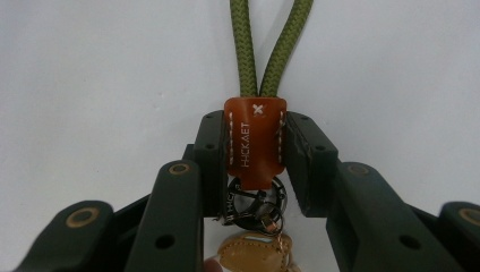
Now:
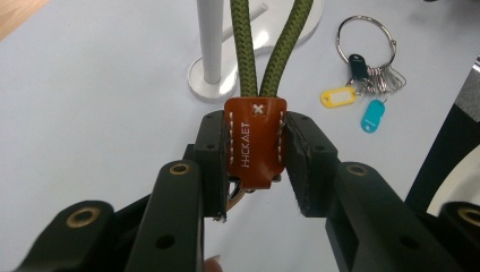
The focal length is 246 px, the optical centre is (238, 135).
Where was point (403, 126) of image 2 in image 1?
out of view
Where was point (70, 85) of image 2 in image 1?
out of view
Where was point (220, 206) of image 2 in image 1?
on the gripper
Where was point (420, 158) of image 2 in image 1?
out of view
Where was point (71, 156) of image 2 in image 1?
out of view
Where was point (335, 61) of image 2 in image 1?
out of view
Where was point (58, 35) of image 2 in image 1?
out of view
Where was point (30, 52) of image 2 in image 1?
out of view
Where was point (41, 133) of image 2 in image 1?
out of view
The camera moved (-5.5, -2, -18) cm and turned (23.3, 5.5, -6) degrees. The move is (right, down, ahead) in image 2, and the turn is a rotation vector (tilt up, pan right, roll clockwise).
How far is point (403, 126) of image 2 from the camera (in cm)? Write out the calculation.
Match in image 1: out of view, so can't triangulate
Estimated depth ≈ 31.7 cm
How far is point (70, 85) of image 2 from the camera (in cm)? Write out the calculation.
Match in image 1: out of view, so can't triangulate
Estimated depth ≈ 28.5 cm
